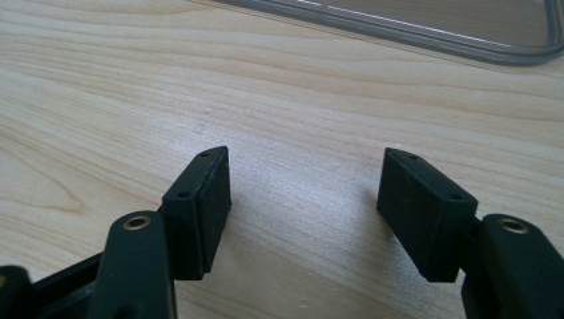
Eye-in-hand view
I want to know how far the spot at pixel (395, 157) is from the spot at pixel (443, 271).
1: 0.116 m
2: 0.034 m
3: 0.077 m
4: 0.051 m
2
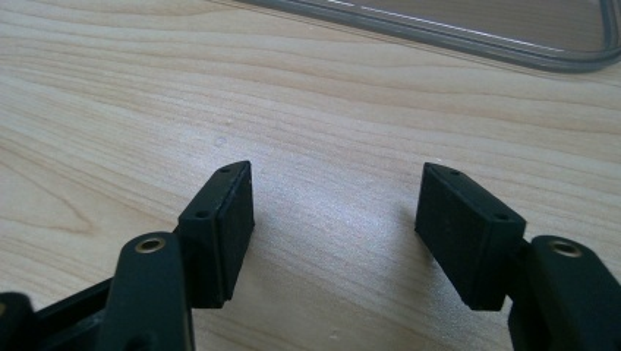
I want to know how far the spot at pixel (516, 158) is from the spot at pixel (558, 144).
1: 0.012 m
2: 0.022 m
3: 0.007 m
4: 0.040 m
2
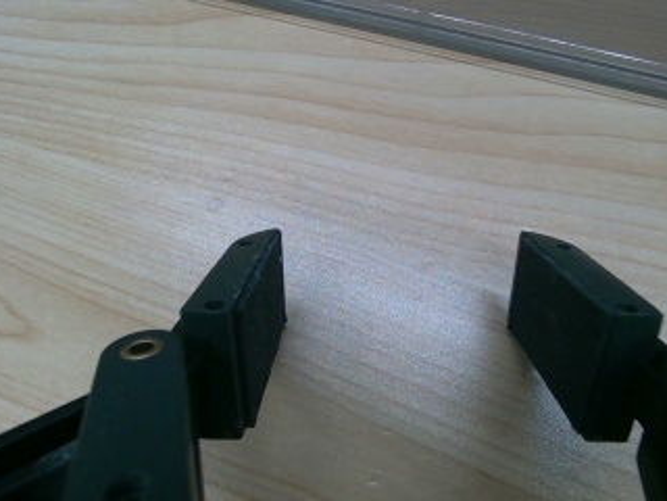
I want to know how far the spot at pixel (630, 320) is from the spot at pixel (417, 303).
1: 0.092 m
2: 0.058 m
2
